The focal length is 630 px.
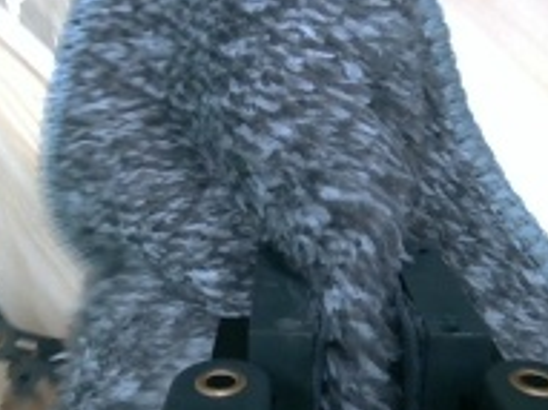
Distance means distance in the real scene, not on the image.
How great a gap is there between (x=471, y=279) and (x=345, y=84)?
0.04m

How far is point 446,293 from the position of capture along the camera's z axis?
0.275 ft

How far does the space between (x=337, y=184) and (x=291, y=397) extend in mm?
30

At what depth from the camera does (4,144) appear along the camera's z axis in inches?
11.54

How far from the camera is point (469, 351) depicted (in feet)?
0.24

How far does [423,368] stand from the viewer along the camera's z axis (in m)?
0.07

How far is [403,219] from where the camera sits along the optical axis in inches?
3.64

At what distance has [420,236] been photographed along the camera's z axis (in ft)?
0.33

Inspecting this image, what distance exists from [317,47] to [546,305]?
0.186ft

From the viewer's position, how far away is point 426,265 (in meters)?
0.09

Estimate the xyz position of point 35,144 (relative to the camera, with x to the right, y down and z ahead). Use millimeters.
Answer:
(-109, -27, 291)

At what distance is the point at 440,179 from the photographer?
0.11 meters

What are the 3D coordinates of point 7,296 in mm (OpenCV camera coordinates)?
(-111, 39, 260)

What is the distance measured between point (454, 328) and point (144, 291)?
0.05m

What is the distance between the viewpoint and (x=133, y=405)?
9.3 centimetres

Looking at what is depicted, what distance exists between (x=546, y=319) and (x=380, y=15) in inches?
2.20

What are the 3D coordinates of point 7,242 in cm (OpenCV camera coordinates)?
(-11.5, 1.6, 27.1)

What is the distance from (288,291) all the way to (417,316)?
0.059 feet
